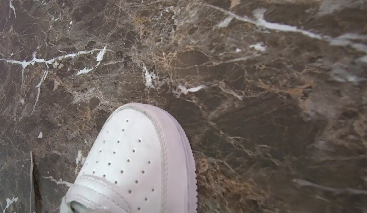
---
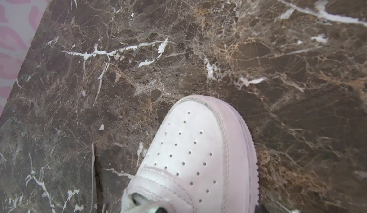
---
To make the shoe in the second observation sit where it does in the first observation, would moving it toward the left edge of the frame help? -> yes
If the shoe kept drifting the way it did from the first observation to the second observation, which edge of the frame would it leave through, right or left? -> right
